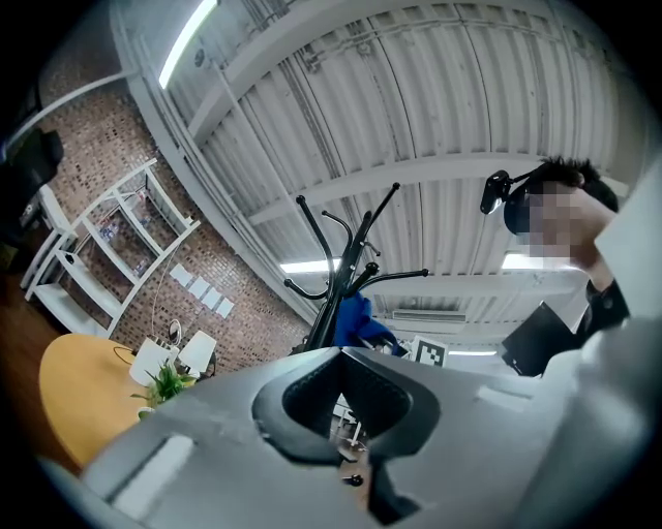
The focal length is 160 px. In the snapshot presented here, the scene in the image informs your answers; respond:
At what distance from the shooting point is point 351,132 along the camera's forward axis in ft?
4.100

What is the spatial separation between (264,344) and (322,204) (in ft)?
9.848

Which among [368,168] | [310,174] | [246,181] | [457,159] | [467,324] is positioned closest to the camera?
[457,159]

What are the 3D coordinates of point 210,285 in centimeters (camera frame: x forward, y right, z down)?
(210.9, -207.0, 26.2)

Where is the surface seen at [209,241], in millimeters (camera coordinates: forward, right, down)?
(2094, -2093, -464)

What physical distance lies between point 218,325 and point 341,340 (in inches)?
114.68

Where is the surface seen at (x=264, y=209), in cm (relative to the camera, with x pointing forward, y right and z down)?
(210.8, -109.7, -90.4)

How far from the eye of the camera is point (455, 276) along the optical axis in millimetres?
2082

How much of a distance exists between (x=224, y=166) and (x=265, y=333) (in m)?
3.232

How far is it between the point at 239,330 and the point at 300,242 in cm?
200.0

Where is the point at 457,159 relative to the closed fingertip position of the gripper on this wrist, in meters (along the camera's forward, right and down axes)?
(0.862, 1.024, -1.006)

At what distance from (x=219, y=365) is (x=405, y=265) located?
141.69 inches

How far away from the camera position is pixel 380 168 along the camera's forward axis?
1.354 meters

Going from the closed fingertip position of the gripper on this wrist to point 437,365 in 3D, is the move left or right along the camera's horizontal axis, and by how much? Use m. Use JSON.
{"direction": "right", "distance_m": 0.152}

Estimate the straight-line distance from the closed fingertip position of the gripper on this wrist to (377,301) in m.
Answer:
3.351

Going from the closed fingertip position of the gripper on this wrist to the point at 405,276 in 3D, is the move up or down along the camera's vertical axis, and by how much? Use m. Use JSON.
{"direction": "up", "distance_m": 0.036}

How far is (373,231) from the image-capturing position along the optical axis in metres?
2.072

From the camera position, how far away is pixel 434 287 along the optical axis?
7.020 feet

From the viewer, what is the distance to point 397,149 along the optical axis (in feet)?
4.077

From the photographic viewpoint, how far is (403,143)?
1.178 meters

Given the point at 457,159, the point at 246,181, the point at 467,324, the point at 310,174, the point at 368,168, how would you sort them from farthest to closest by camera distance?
the point at 467,324 > the point at 246,181 > the point at 310,174 > the point at 368,168 > the point at 457,159

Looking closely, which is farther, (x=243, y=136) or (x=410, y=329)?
(x=410, y=329)

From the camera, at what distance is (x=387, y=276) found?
0.377 meters

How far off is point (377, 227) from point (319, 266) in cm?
92.5

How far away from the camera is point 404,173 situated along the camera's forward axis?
119.7cm

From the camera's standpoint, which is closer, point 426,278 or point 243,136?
point 243,136

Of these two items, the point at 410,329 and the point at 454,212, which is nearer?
the point at 454,212
